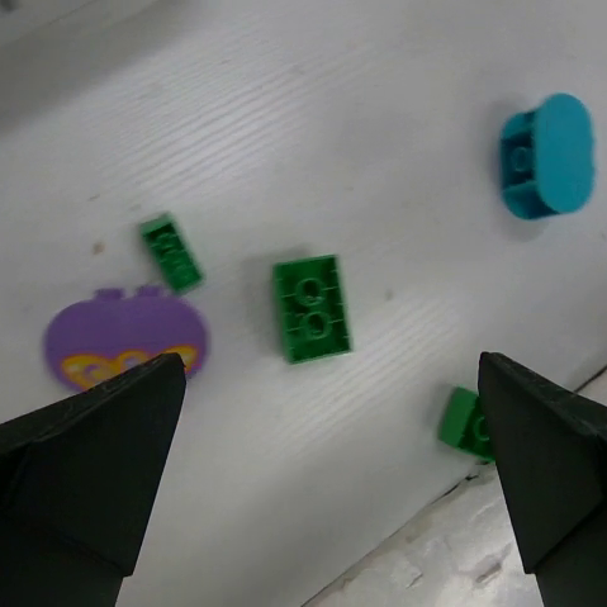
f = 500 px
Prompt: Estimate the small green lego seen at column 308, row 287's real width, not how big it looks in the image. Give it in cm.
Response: Probably around 3.1 cm.

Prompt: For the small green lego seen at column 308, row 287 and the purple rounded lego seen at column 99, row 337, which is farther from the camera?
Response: The small green lego is more distant.

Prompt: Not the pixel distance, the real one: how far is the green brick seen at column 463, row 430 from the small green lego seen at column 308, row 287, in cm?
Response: Around 11.1 cm.

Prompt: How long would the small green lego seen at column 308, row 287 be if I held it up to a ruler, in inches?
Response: Approximately 1.8 in.

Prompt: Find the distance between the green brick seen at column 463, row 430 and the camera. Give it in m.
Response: Close to 0.259 m.

